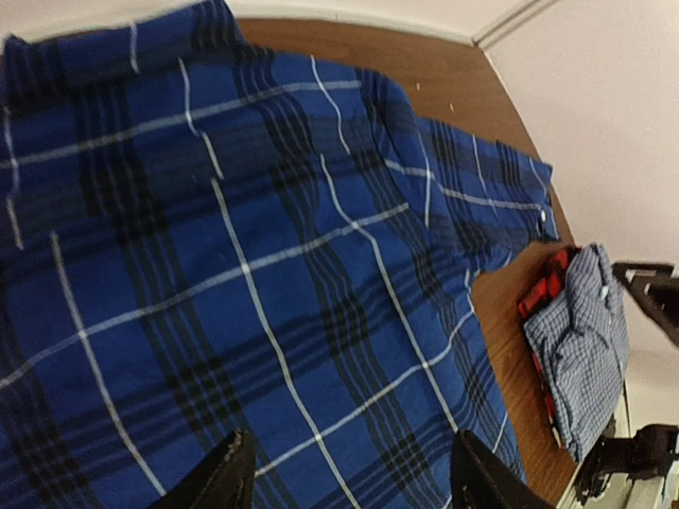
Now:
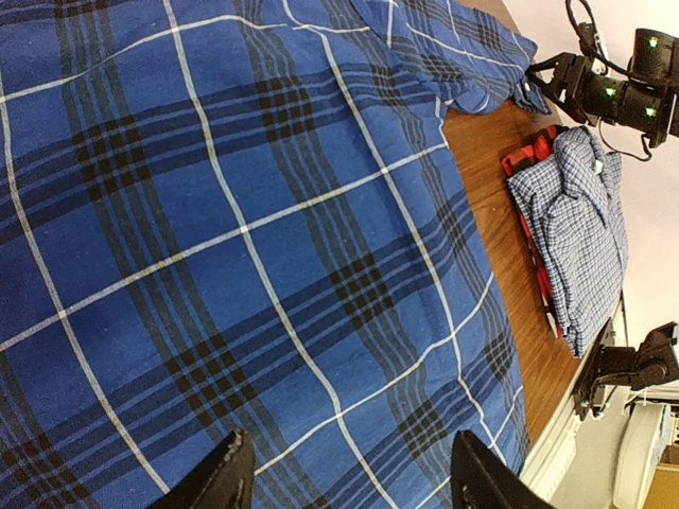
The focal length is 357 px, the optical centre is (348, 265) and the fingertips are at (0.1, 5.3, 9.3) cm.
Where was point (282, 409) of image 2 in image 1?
out of view
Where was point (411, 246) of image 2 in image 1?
[443, 420]
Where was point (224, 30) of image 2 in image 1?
[292, 269]
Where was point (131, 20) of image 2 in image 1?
[194, 243]
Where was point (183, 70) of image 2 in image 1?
[259, 315]
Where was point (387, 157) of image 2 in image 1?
[428, 353]
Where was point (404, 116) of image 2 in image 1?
[441, 303]
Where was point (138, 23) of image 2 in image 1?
[203, 247]
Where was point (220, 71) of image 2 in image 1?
[289, 306]
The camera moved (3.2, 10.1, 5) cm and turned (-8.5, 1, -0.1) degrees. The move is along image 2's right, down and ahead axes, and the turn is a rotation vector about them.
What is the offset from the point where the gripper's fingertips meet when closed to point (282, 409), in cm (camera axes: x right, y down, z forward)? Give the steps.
Match in image 1: out of view, so can't triangulate
Depth by eye ~ 18.2 cm
Right of the camera ~ -3.6 cm
Down from the camera ~ 7.9 cm
Offset = (right, down, depth) - fingertips = (-3.6, 7.9, 18.2) - (0.1, 5.3, 9.3) = (-3.7, 2.6, 8.9) cm
Between the fingers? no
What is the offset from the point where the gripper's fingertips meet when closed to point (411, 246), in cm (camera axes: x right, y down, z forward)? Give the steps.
Match in image 1: (443, 420)
Lens distortion: too large to triangulate
Depth by eye ~ 23.9 cm
Right of the camera = (x - centre x) * depth / focal length = (411 - 348) * 23.9 / 357 = 4.2 cm
Down from the camera = (y - centre y) * depth / focal length = (246 - 265) * 23.9 / 357 = -1.3 cm
Offset = (right, down, depth) - fingertips = (4.2, -1.3, 23.9) - (0.1, 5.3, 9.3) = (4.1, -6.6, 14.6) cm
Between the fingers? no
